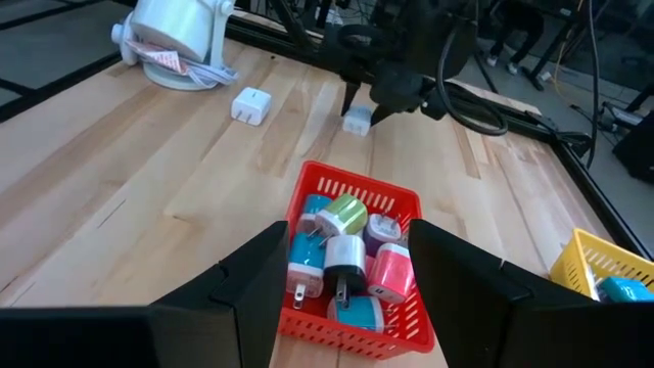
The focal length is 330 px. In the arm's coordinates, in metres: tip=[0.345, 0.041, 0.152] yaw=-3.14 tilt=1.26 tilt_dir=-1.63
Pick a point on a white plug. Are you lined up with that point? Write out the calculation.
White plug: at (250, 103)
Going straight down, the gripper lands: below the picture
Offset right in the picture: about -0.081 m
Offset up in the picture: about 0.314 m
Picture right, in the arm's axes = (cos(yaw), sin(yaw)) = (cos(-3.14), sin(-3.14)) = (-1.000, -0.002)
Picture up, in the arm's axes = (-sin(yaw), cos(yaw)) = (0.002, -1.000)
Move = offset right * picture right + offset up * picture up = -0.081 * (-1.000, -0.002) + 0.314 * (0.002, -1.000) = (0.082, -0.314) m
Target = tip + move = (0.345, 0.041) + (0.082, -0.314) = (0.427, -0.273) m
Length of the move = sqrt(0.082^2 + (-0.314)^2) = 0.325 m
Lined up (within 0.02 m)? 0.325 >= 0.02, so no
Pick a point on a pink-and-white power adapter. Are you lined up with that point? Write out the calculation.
Pink-and-white power adapter: at (391, 275)
Going straight down, the gripper lands: below the picture
Offset right in the picture: about 0.062 m
Offset up in the picture: about 0.071 m
Picture right, in the arm's axes = (cos(yaw), sin(yaw)) = (cos(-3.14), sin(-3.14)) = (-1.000, -0.002)
Picture up, in the arm's axes = (-sin(yaw), cos(yaw)) = (0.002, -1.000)
Move = offset right * picture right + offset up * picture up = 0.062 * (-1.000, -0.002) + 0.071 * (0.002, -1.000) = (-0.062, -0.071) m
Target = tip + move = (0.345, 0.041) + (-0.062, -0.071) = (0.283, -0.030) m
Length of the move = sqrt((-0.062)^2 + (-0.071)^2) = 0.094 m
Lined up (within 0.02 m)? 0.094 >= 0.02, so no
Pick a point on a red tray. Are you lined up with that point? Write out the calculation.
Red tray: at (325, 180)
Going straight down, the gripper lands: below the picture
Offset right in the picture: about 0.013 m
Offset up in the picture: about 0.172 m
Picture right, in the arm's axes = (cos(yaw), sin(yaw)) = (cos(-3.14), sin(-3.14)) = (-1.000, -0.002)
Picture up, in the arm's axes = (-sin(yaw), cos(yaw)) = (0.002, -1.000)
Move = offset right * picture right + offset up * picture up = 0.013 * (-1.000, -0.002) + 0.172 * (0.002, -1.000) = (-0.013, -0.172) m
Target = tip + move = (0.345, 0.041) + (-0.013, -0.172) = (0.332, -0.131) m
Length of the move = sqrt((-0.013)^2 + (-0.172)^2) = 0.172 m
Lined up (within 0.02 m)? 0.172 >= 0.02, so no
